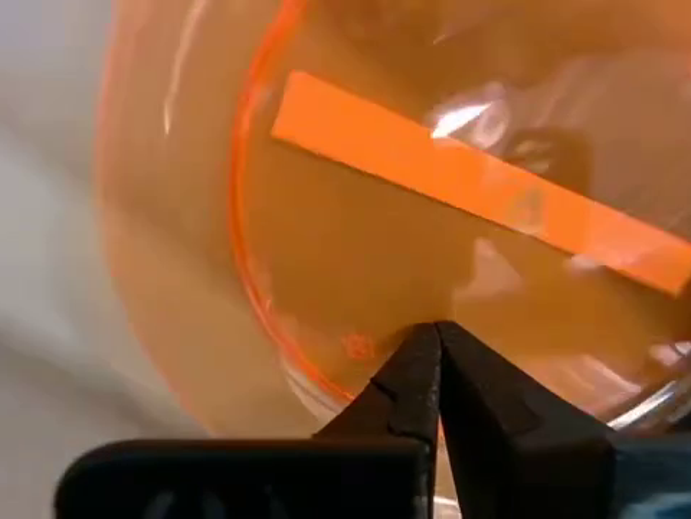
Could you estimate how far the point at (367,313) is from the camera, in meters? 0.11
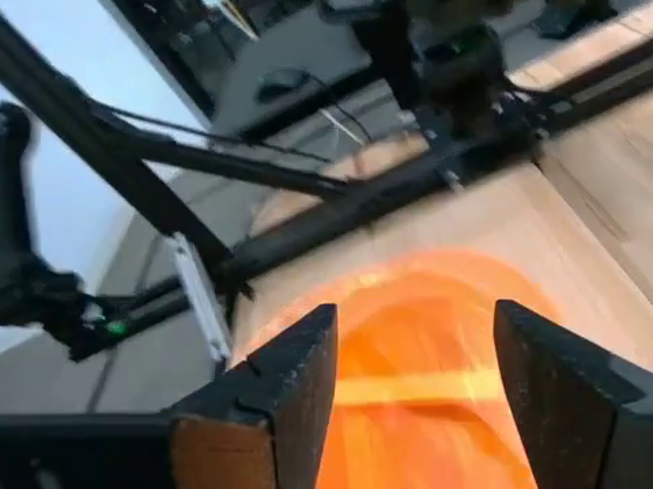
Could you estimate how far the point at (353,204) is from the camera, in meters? 0.54
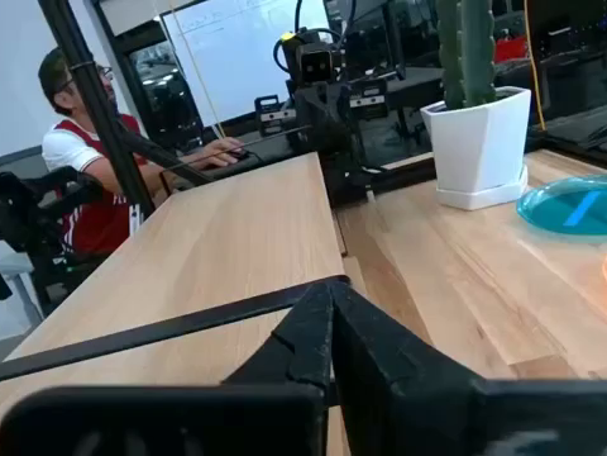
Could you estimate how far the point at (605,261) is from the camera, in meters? 0.40
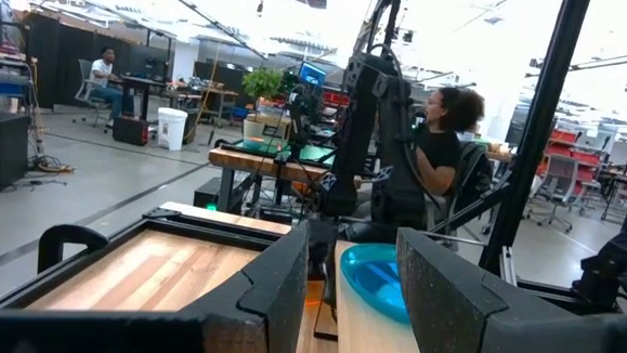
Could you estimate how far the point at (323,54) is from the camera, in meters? 5.05
